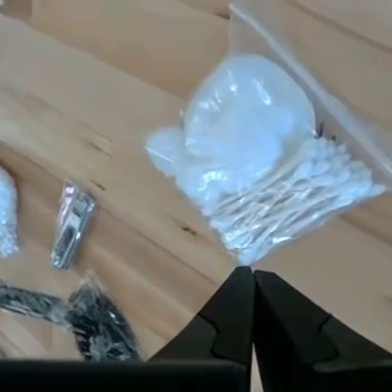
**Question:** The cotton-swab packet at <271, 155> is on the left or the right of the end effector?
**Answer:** right

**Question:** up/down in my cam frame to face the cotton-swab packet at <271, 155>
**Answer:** up

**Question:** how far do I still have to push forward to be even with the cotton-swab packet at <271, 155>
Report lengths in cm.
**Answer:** 6.7 centimetres

